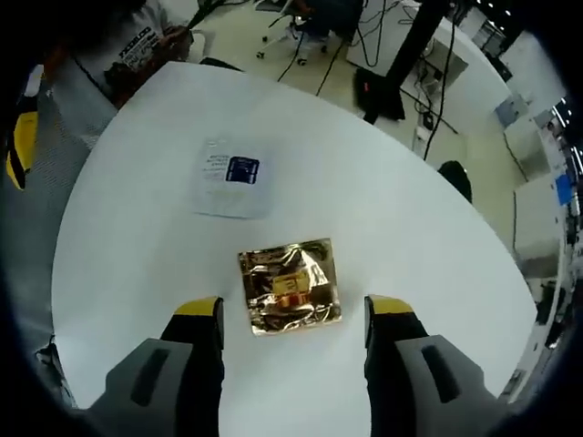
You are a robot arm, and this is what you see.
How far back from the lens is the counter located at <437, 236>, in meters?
0.14 meters
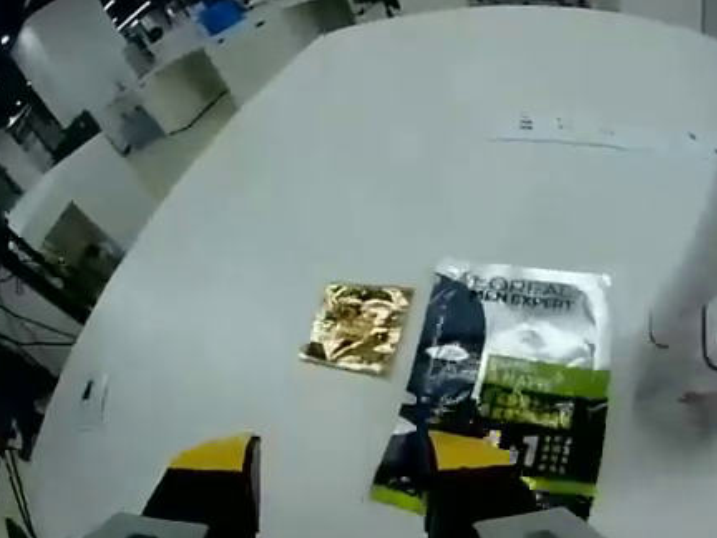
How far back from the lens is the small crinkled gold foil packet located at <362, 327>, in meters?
0.23 meters
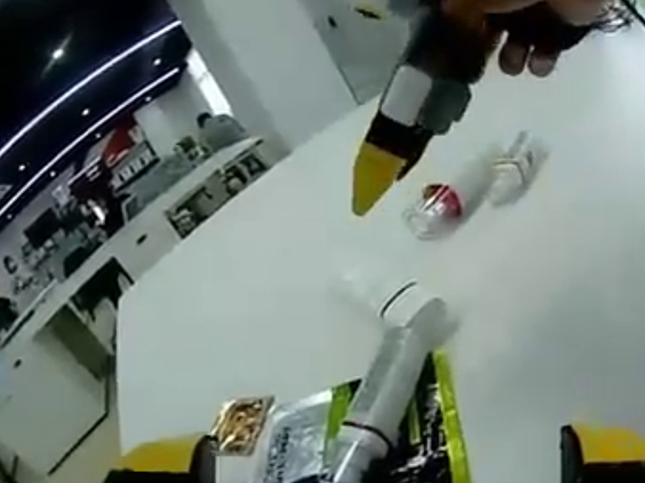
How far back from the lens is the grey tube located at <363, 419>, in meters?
0.22 meters
